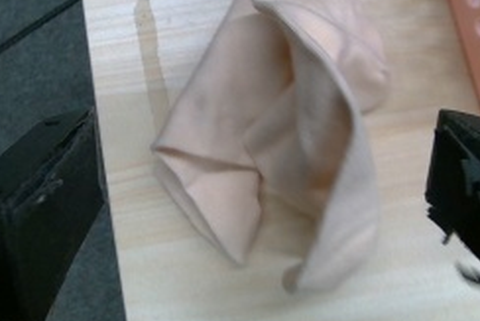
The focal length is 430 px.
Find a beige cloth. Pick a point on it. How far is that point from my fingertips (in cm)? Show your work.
Where the fingertips would meet: at (264, 138), depth ≈ 11.4 cm
Beige cloth: at (282, 132), depth ≈ 18.3 cm
Ahead = object depth − fingertip depth = 18.3 − 11.4 = 6.9 cm
Right of the fingertips ≈ 1.3 cm
Down from the fingertips ≈ 0.2 cm
Total distance = √(ahead² + right² + down²) = √(6.9² + 1.3² + 0.2²) = 7.0 cm
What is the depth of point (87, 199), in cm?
8.9
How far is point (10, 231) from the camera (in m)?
0.063
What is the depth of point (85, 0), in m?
0.224
